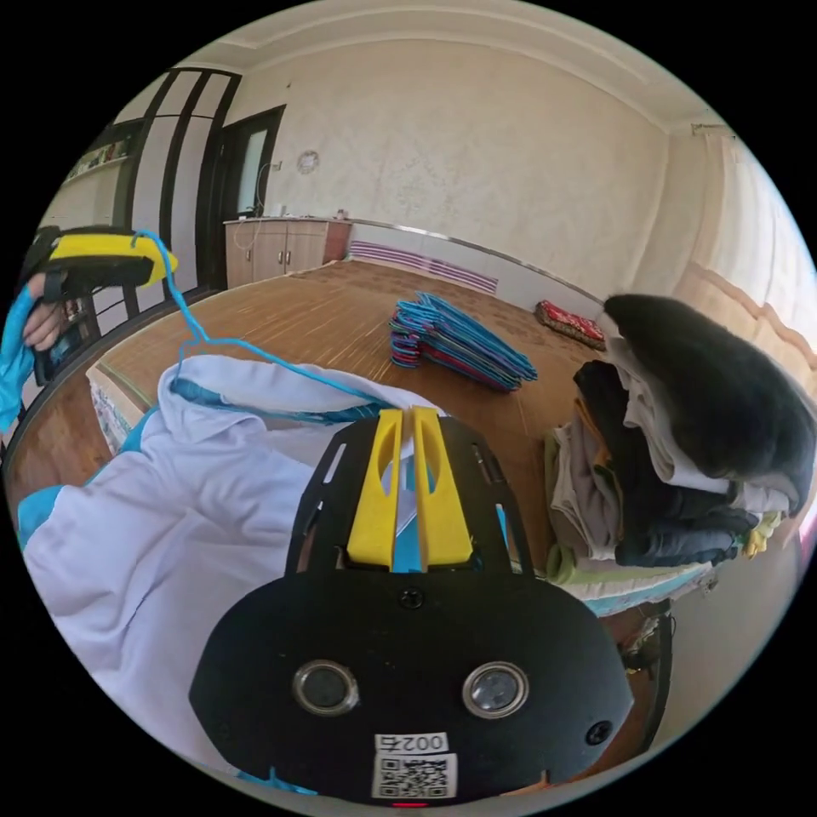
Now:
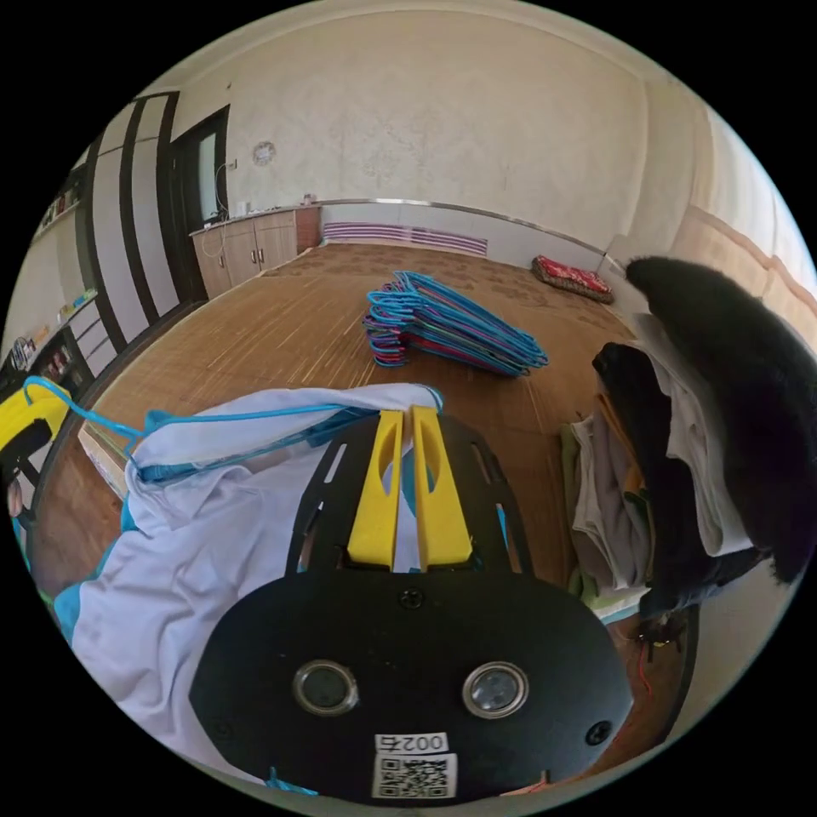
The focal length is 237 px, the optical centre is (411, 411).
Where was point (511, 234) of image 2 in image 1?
[520, 277]
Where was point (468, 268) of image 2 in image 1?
[477, 302]
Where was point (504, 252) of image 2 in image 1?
[511, 293]
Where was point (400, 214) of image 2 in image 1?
[422, 245]
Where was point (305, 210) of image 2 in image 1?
[337, 224]
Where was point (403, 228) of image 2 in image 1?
[423, 258]
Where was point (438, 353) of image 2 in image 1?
[445, 364]
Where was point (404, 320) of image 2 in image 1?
[425, 327]
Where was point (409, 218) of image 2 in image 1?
[430, 249]
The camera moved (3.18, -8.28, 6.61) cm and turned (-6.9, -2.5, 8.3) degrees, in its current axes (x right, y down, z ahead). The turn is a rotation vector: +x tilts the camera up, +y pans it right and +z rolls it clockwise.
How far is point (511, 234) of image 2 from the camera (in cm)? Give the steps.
Match in image 1: (520, 277)
Lens distortion: too large to triangulate
Depth by eye ≈ 147.1 cm
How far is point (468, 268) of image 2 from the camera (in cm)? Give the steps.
Match in image 1: (477, 302)
Lens distortion: too large to triangulate
Depth by eye ≈ 129.3 cm
